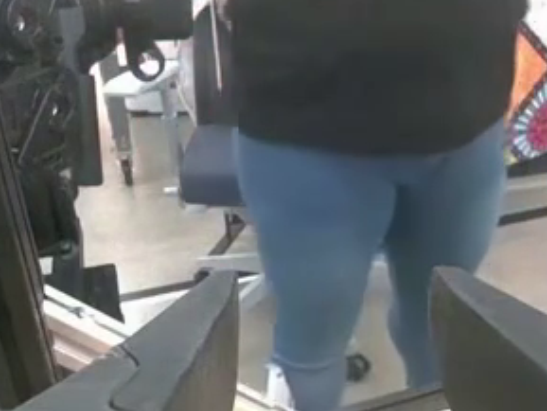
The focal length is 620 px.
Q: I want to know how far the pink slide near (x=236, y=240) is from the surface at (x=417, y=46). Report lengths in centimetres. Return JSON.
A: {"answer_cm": null}
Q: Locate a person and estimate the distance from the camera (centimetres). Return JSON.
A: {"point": [371, 65], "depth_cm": 67.4}
